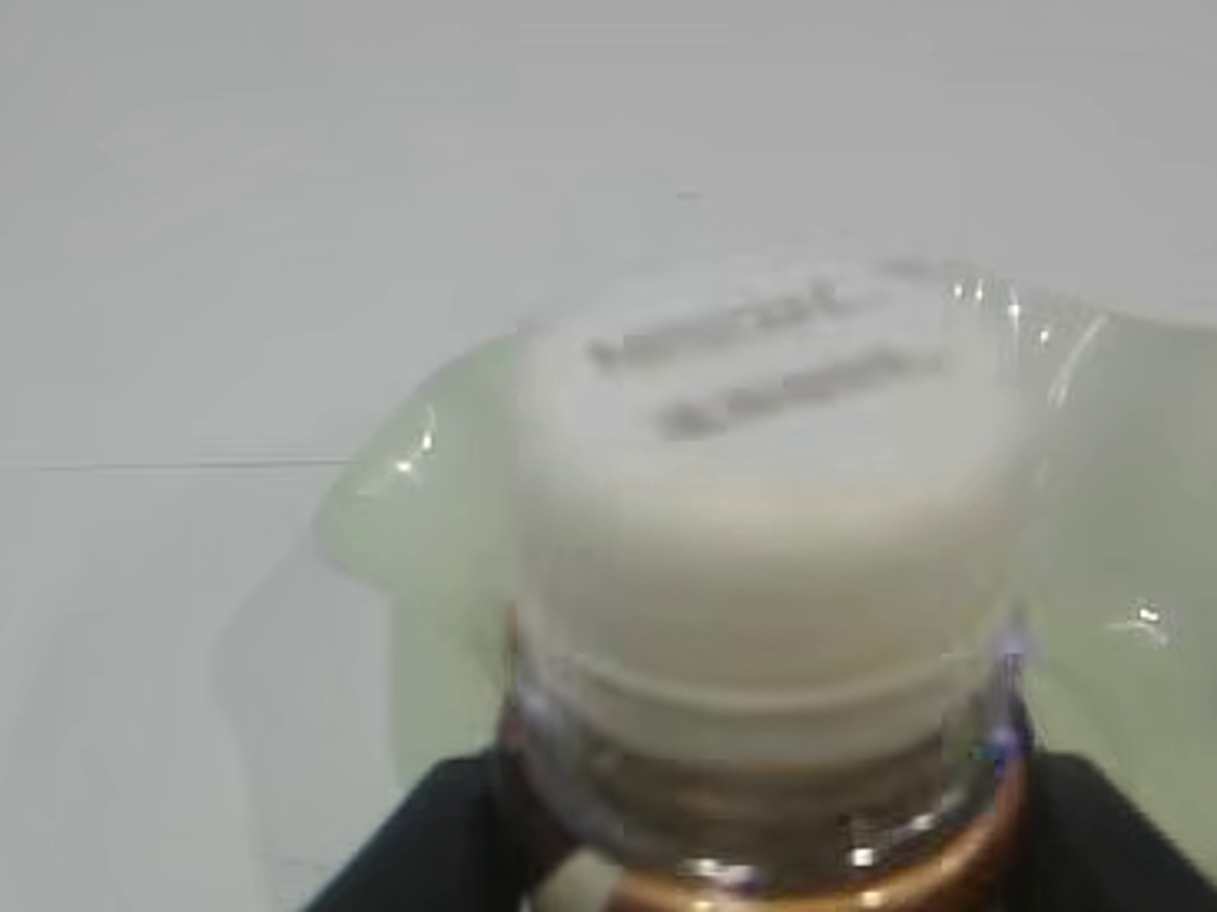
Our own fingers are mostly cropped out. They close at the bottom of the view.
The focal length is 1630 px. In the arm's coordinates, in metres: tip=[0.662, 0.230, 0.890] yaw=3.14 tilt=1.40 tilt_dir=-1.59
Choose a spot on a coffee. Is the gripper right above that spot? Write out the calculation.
Coffee: pixel (770, 495)
Spot straight below the gripper: (763, 871)
Offset right in the picture ≈ -0.006 m
Offset up in the picture ≈ -0.017 m (as if seen from straight overhead; perspective puts the point's pixel above the landing spot)
Picture right, in the arm's axes = (cos(yaw), sin(yaw)) = (cos(3.14), sin(3.14)) = (-1.000, 0.002)
Picture up, in the arm's axes = (-sin(yaw), cos(yaw)) = (-0.002, -1.000)
Move = offset right · picture right + offset up · picture up = -0.006 · (-1.000, 0.002) + (-0.017) · (-0.002, -1.000) = (0.006, 0.017) m
Goal = tip + move = (0.662, 0.230) + (0.006, 0.017) = (0.668, 0.247) m
Distance to move = √(0.006² + 0.017²) = 0.018 m
Lined up (within 0.02 m)? 0.018 < 0.02, so yes
